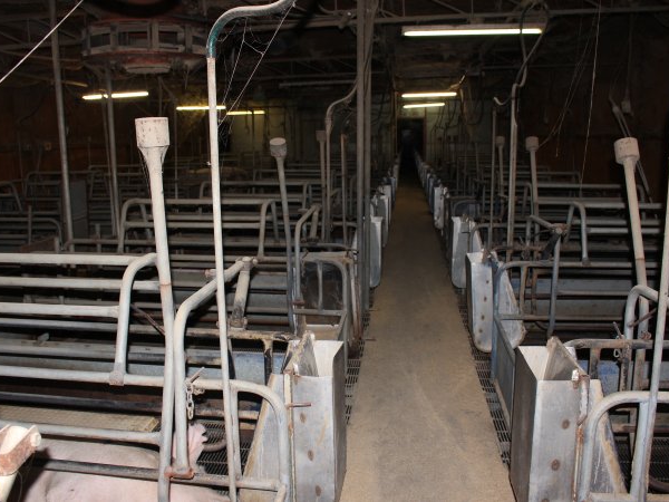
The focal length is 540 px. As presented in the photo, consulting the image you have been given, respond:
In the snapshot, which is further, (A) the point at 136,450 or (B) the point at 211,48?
(A) the point at 136,450

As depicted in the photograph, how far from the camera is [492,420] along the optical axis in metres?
3.93

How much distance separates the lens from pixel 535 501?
2.45 meters

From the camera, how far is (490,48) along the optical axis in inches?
392

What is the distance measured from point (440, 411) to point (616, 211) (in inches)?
185

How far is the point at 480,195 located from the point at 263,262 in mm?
4815

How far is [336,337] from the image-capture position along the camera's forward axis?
3.83 metres

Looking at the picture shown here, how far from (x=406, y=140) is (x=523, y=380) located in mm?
31646

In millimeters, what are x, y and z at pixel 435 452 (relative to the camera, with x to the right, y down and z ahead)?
(664, 1324, 3536)

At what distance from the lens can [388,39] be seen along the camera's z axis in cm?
920

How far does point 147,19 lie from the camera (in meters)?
4.62

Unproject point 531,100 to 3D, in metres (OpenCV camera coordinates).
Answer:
(5.83, -4.44, 15.88)

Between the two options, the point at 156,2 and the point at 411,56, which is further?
the point at 411,56

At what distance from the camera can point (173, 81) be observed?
44.1 feet

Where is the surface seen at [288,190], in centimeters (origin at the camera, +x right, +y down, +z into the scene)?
(-82, -107, 955)

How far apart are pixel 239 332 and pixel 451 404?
7.00 ft

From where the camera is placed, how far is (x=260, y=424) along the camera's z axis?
2518 millimetres

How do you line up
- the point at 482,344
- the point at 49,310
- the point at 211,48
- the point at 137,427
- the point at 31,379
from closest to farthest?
the point at 211,48 → the point at 49,310 → the point at 137,427 → the point at 31,379 → the point at 482,344

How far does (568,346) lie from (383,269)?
579cm

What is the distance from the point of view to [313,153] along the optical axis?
2125cm

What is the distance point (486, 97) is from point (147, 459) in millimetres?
19341

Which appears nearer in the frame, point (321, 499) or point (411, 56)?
point (321, 499)

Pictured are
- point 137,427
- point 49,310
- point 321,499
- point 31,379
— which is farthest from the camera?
point 31,379
